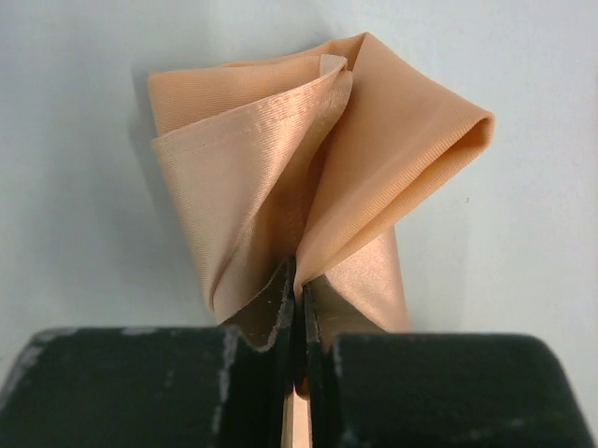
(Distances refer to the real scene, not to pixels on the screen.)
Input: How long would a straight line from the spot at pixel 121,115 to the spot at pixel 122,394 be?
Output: Around 13 centimeters.
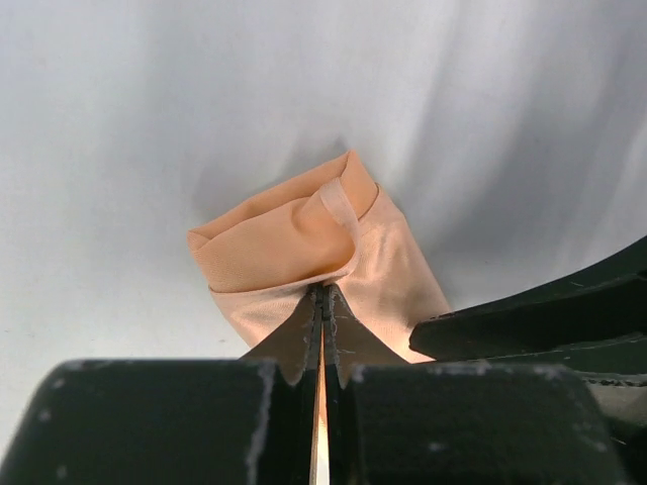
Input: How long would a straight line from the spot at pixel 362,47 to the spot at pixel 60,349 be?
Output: Around 16 centimeters.
